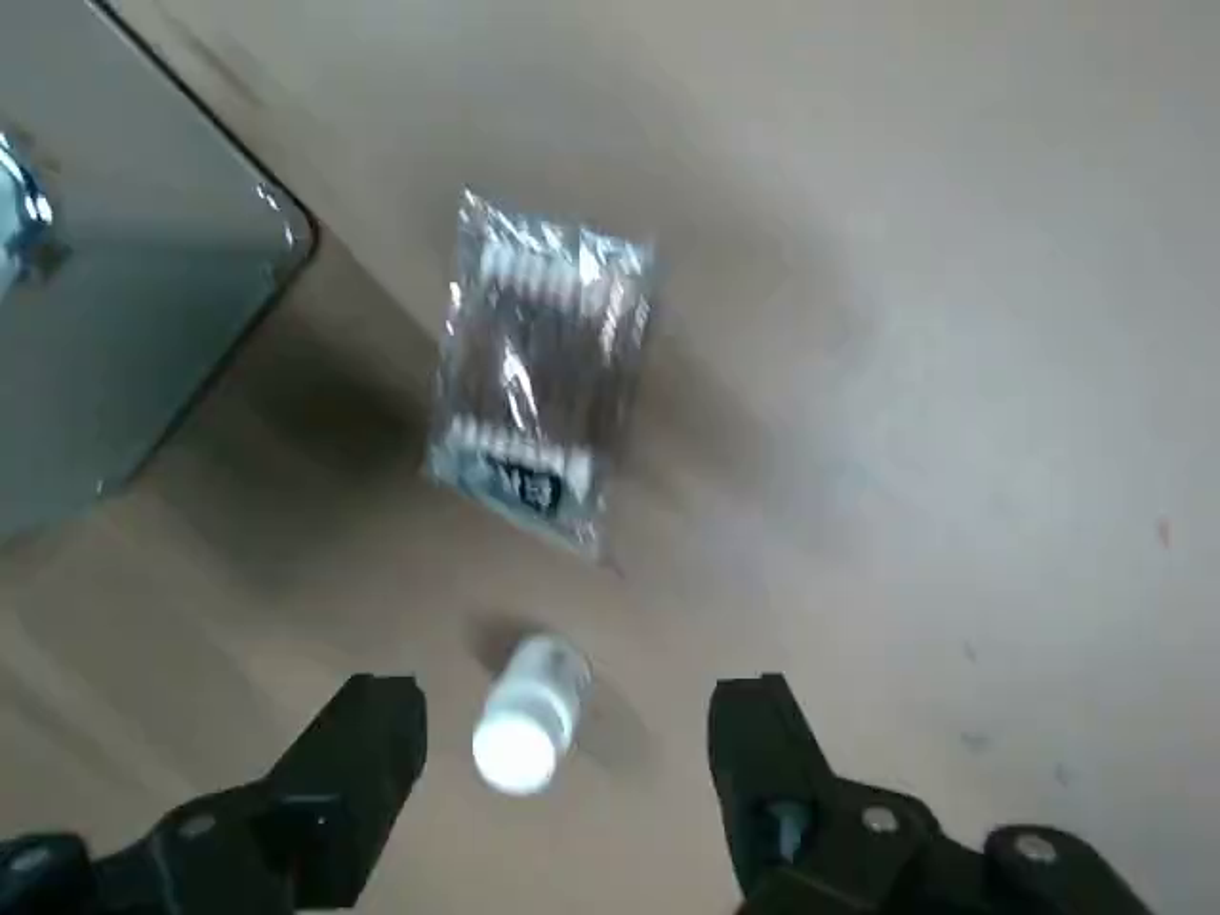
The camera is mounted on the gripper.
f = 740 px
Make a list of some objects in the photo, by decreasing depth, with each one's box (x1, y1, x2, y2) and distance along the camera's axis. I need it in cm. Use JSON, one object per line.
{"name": "cotton swab plastic packet", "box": [427, 191, 654, 557], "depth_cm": 27.2}
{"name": "small white bottle", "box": [473, 635, 591, 797], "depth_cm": 24.8}
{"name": "gray metallic box", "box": [0, 0, 313, 538], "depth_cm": 19.8}

